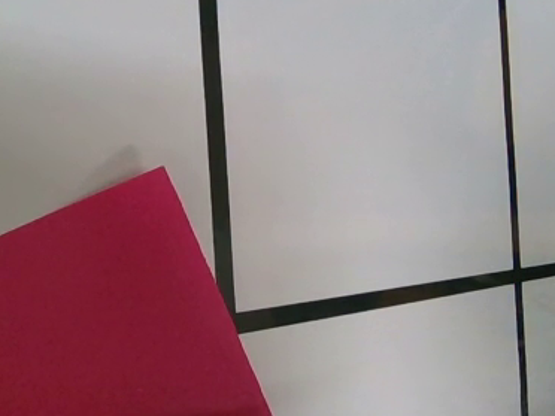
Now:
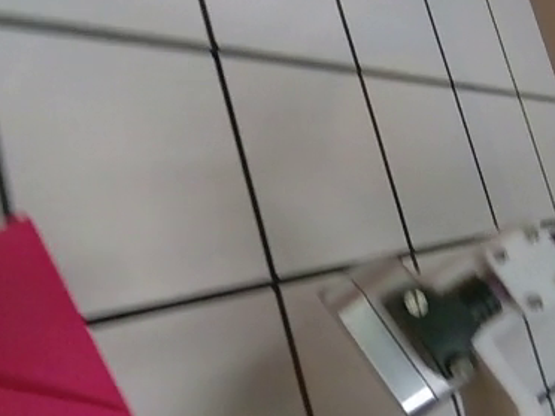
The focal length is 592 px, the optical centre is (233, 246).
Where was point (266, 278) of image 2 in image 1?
[507, 269]
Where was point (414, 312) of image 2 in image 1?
out of view
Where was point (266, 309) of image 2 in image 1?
[503, 313]
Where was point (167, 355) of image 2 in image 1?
[388, 369]
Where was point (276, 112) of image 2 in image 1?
[552, 33]
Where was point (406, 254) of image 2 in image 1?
out of view
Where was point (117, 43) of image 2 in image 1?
out of view
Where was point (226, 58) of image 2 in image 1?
out of view
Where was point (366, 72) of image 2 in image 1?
out of view
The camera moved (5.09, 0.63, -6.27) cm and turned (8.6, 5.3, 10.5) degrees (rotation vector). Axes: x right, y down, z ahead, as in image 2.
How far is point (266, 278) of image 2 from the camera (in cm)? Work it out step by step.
Match in image 1: (507, 269)
Lens distortion: small
Corrected for the turn = (507, 269) rotated by (-8.6, -5.3, -10.5) degrees = (453, 312)
Disparity in x = 453 - 266 = 187 px
Pixels from centre = 453 - 233 = 220 px
Depth = (focal length * move right - pixels from centre * move ahead) / disparity = (592 * 5.09 - 220 * (-6.27)) / 187 = (3013.28 - (-1379.4)) / 187 = 4392.68 / 187 = 23.5 cm
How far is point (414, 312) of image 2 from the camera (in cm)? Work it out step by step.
Match in image 1: out of view, so can't triangulate
Depth: about 14.6 cm
